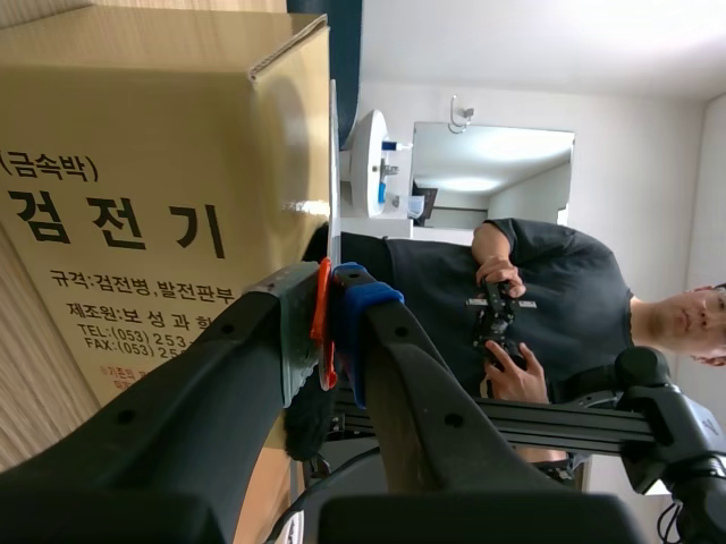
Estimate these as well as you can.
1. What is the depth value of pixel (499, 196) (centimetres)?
280.9 cm
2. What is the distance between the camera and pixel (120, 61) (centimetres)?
12.1 cm
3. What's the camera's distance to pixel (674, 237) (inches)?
98.4 in
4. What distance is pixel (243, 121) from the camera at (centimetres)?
12.2 cm
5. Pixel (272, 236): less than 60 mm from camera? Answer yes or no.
no
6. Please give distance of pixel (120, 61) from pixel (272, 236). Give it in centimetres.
6.5 cm
